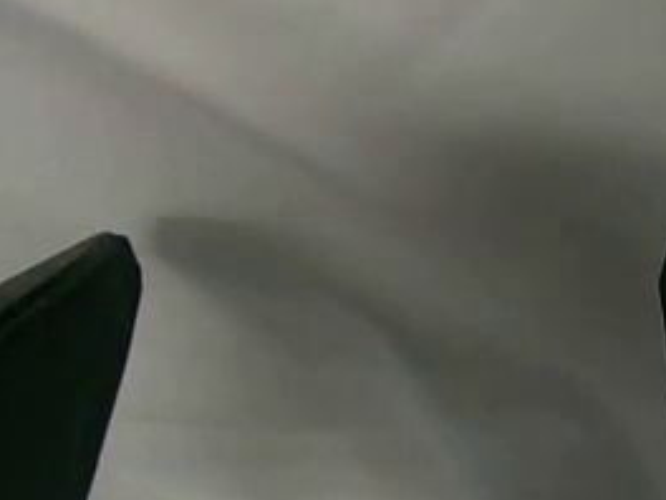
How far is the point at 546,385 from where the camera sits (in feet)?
0.574

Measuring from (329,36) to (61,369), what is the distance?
68 millimetres

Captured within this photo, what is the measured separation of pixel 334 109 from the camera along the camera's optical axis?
0.546 ft

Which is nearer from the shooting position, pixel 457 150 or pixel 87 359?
pixel 87 359

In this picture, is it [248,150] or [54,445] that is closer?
[54,445]

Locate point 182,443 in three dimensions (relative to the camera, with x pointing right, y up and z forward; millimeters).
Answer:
(-31, -40, 217)

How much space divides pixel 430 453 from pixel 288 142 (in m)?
0.066

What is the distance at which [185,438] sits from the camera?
0.216 m

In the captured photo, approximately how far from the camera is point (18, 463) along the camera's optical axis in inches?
4.57

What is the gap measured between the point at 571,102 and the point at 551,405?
0.187ft

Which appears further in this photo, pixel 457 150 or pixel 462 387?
pixel 462 387

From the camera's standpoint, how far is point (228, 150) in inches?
7.02

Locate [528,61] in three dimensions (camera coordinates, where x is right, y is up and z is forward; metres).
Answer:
(0.030, 0.029, 0.149)

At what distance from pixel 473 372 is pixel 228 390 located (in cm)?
5.3

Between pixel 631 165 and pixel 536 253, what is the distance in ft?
0.076

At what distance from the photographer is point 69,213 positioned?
0.200m

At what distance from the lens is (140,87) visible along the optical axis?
18.0 cm

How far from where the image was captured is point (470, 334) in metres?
0.176

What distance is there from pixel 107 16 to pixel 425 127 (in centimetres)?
6.0

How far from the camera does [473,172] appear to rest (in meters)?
0.162

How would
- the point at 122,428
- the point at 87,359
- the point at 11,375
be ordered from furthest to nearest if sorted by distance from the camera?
the point at 122,428
the point at 87,359
the point at 11,375

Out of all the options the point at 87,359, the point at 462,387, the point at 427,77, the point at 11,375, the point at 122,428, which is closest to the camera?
the point at 11,375

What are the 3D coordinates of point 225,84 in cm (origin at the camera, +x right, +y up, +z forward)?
(-1.8, 2.9, 17.3)
